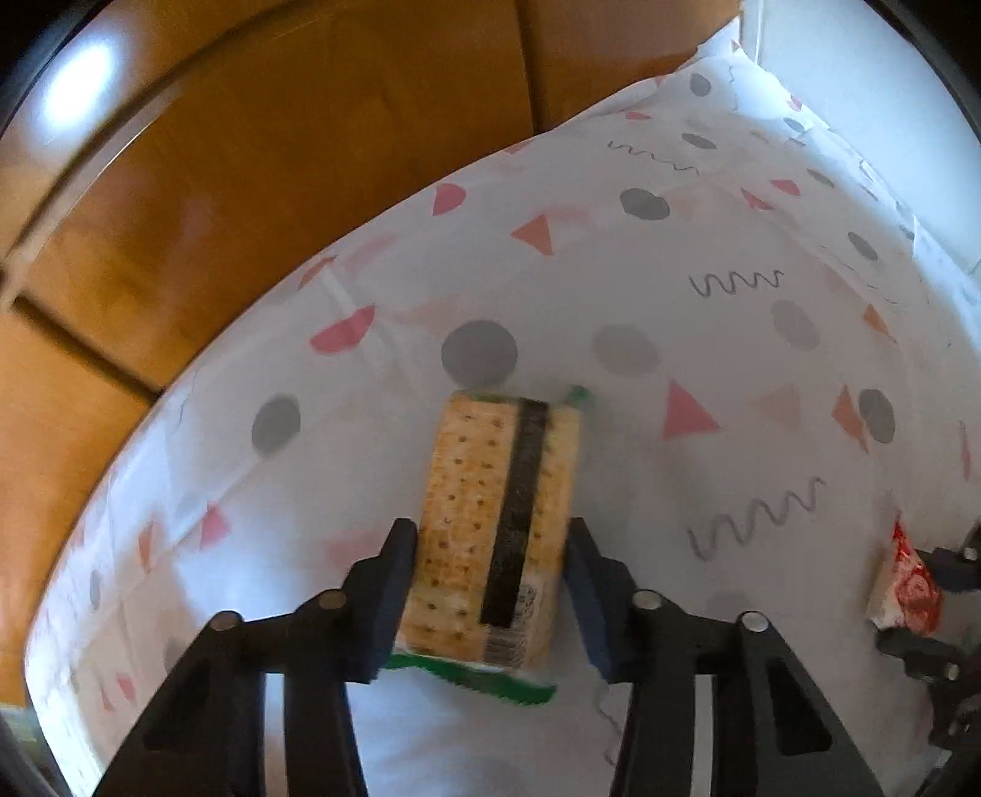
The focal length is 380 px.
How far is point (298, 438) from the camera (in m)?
0.16
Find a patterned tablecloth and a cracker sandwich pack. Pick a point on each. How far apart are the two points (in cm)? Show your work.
Patterned tablecloth: pixel (675, 344), depth: about 14.5 cm
Cracker sandwich pack: pixel (491, 503), depth: about 11.3 cm
Difference in the image plane: about 9.8 cm
Depth difference = 14.5 - 11.3 = 3.2 cm
Total distance = sqrt(difference in the image plane^2 + depth difference^2) = sqrt(9.8^2 + 3.2^2) = 10.3 cm
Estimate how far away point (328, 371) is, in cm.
16.7
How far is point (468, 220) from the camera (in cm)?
19.4
